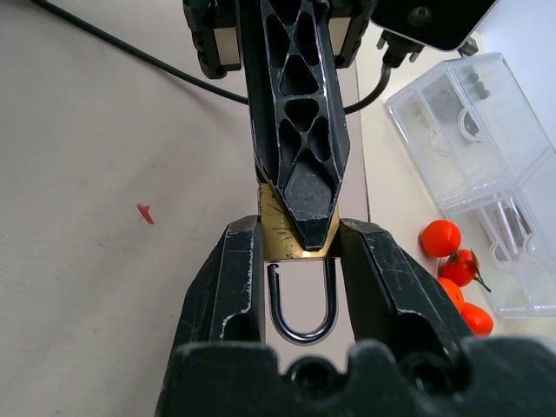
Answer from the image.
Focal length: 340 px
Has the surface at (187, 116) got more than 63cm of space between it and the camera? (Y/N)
N
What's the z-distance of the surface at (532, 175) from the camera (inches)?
18.6in
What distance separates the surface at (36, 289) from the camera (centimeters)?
18.2cm
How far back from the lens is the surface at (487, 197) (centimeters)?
38.1cm
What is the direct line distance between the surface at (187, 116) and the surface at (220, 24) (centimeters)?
16.5cm
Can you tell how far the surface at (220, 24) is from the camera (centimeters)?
11.0cm
